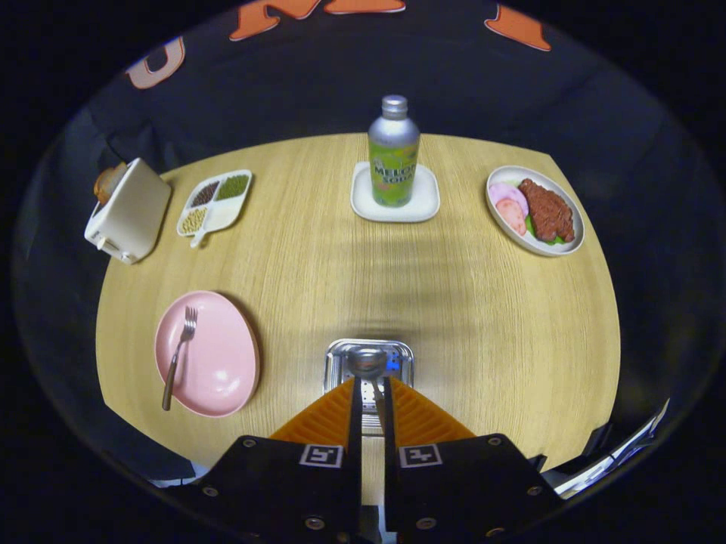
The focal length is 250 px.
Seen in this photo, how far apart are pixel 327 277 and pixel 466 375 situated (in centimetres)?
23.4

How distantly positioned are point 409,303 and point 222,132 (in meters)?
0.76

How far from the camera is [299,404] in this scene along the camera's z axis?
269 millimetres

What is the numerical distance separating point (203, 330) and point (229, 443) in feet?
0.69

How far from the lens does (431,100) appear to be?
429mm

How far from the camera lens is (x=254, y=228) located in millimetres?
382

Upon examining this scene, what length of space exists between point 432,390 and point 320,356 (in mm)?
149

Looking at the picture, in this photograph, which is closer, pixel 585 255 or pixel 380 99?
pixel 585 255

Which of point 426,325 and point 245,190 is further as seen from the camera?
point 245,190

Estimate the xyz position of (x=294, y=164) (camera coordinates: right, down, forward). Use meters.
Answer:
(-0.140, -0.251, 0.446)

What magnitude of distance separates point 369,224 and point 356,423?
0.32 metres

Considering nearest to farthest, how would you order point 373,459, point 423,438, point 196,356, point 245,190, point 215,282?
point 423,438, point 373,459, point 196,356, point 215,282, point 245,190

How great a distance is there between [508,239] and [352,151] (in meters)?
0.35

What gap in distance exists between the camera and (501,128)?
0.47 m

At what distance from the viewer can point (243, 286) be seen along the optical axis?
1.117 feet

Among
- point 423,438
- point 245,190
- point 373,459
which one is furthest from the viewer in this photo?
point 245,190

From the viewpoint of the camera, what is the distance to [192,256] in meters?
0.37

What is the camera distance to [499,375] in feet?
0.84

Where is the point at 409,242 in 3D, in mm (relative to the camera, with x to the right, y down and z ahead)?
(66, -49, 347)

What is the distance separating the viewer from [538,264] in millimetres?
314

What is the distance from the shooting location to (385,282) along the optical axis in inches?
12.81

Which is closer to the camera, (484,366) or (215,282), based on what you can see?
(484,366)

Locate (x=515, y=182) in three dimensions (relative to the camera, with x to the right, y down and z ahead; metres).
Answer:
(0.282, -0.197, 0.372)
